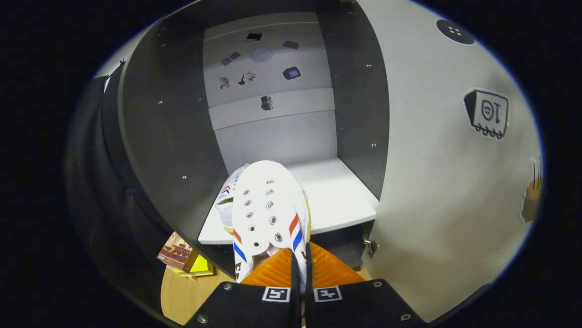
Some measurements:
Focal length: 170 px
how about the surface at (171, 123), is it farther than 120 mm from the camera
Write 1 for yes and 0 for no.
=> 1
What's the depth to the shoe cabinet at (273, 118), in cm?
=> about 43.8 cm
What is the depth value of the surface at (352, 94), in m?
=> about 0.301 m
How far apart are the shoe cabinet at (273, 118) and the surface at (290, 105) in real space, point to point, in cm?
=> about 6.2 cm
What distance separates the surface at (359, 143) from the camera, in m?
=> about 0.331 m
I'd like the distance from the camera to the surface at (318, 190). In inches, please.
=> about 13.7 in
